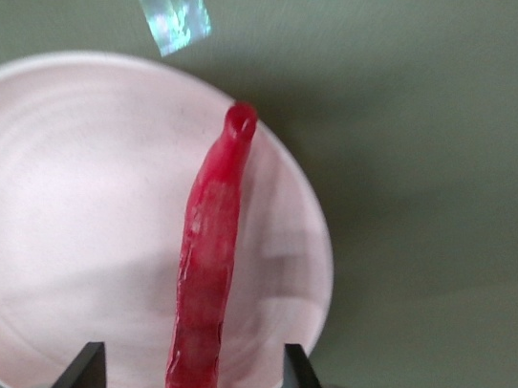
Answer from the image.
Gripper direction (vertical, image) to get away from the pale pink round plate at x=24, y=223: down.
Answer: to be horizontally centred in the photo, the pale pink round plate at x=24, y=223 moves right.
